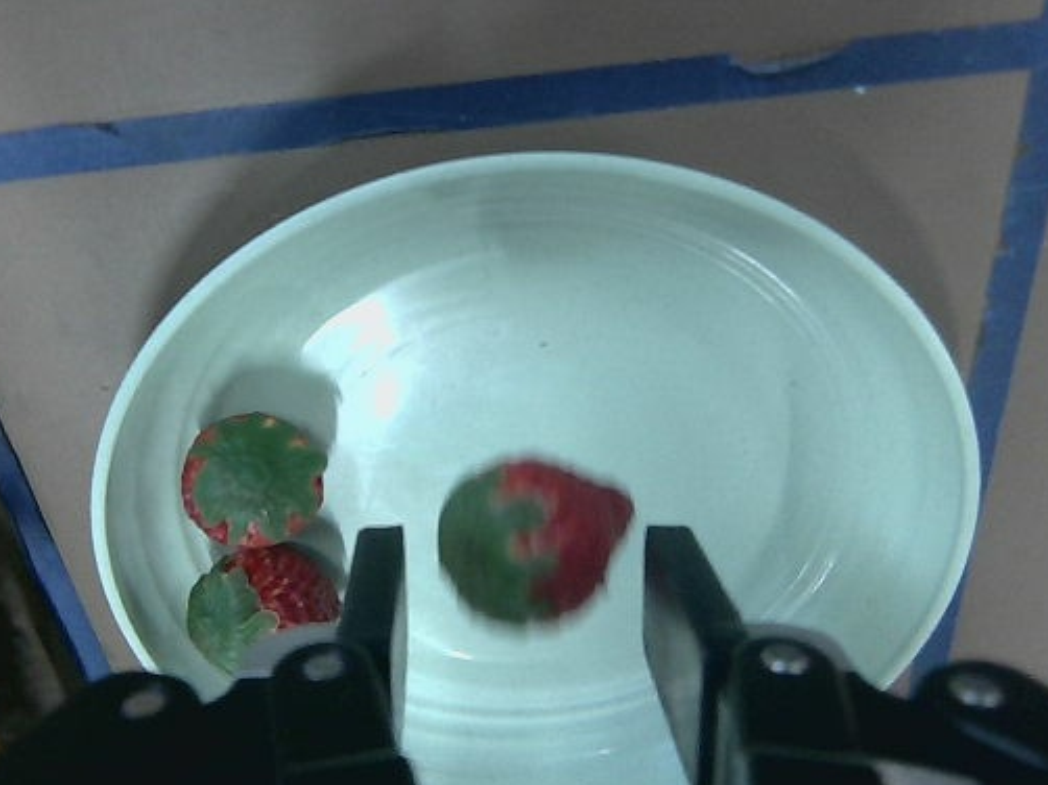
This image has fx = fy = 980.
Find the true width of the strawberry at x=533, y=531. (in metres) Number only. Answer: 0.029
Depth estimate for the strawberry at x=533, y=531, please. (in metres) Number only. Answer: 0.156
What's the camera's distance to the plate at x=644, y=324, in metres? Number only. Answer: 0.211
